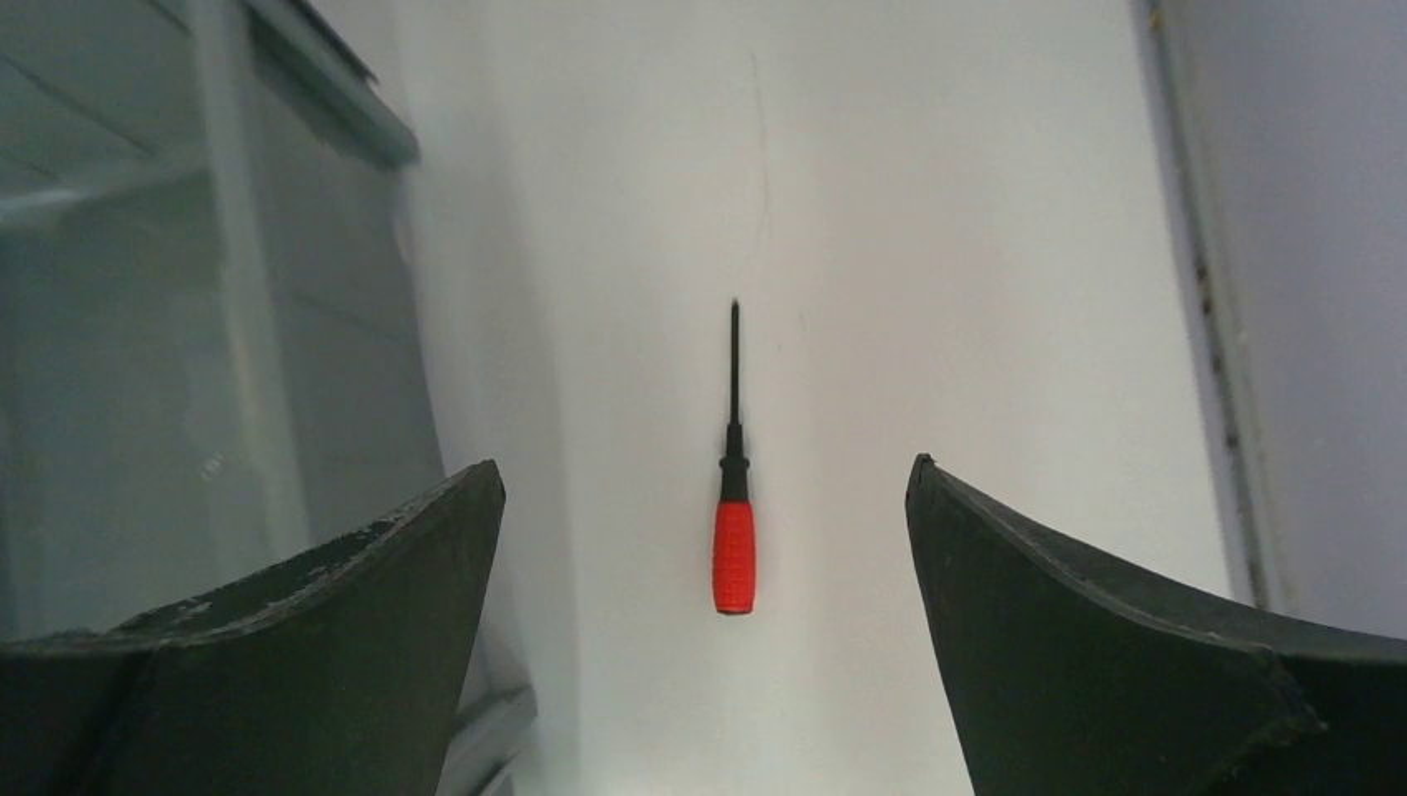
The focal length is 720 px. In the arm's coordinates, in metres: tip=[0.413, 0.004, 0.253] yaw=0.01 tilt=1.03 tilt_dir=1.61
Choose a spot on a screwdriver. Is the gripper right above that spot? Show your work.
Screwdriver: pixel (732, 498)
Going straight down, the gripper lands at: (729, 491)
Offset right in the picture ≈ 0.002 m
Offset up in the picture ≈ -0.003 m
Picture right, in the arm's axes = (cos(yaw), sin(yaw)) = (cos(0.01), sin(0.01)) = (1.000, 0.010)
Picture up, in the arm's axes = (-sin(yaw), cos(yaw)) = (-0.010, 1.000)
Move = offset right * picture right + offset up * picture up = 0.002 * (1.000, 0.010) + (-0.003) * (-0.010, 1.000) = (0.002, -0.003) m
Target = tip + move = (0.413, 0.004) + (0.002, -0.003) = (0.415, 0.001) m
Length of the move = sqrt(0.002^2 + (-0.003)^2) = 0.004 m
Lined up (within 0.02 m)? 0.004 < 0.02, so yes
